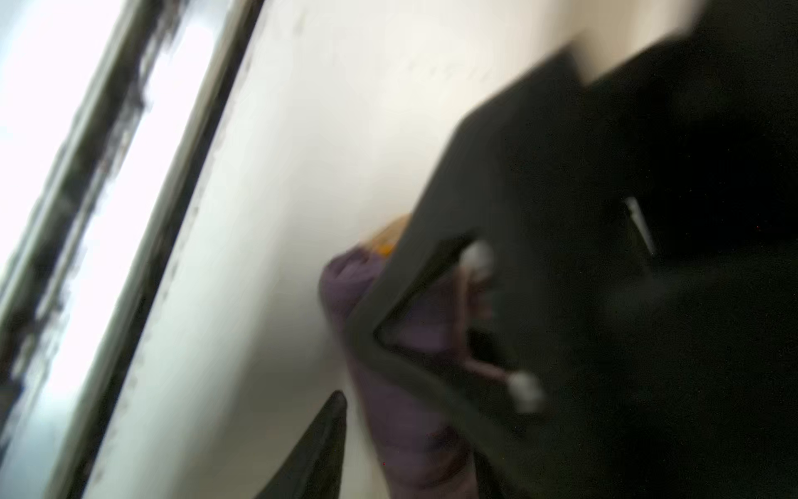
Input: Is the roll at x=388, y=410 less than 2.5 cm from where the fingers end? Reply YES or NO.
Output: YES
